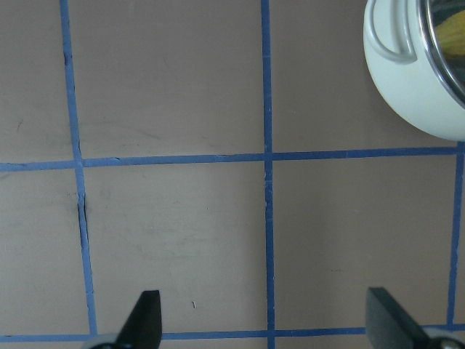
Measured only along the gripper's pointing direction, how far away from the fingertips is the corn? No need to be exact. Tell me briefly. Along the tool axis, the corn sits beyond the tool tip by 17 cm.
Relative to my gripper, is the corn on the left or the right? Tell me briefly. Relative to the gripper, the corn is on the right.
